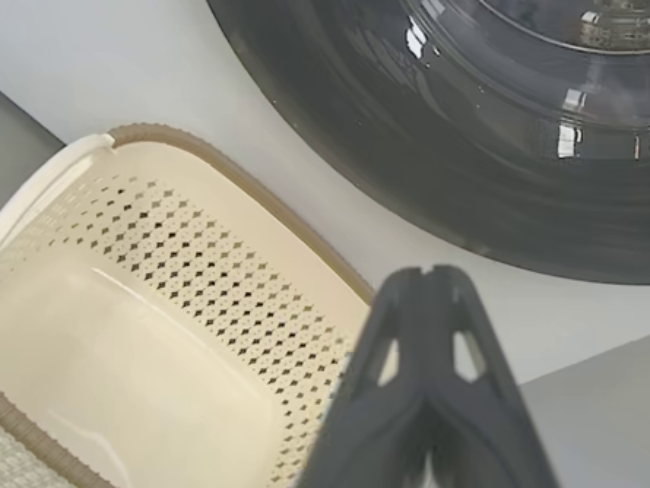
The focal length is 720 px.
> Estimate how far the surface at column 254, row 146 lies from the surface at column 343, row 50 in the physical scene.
roughly 5.5 inches
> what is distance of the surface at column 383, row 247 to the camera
roughly 21.7 inches
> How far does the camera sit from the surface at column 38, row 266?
roughly 21.3 inches
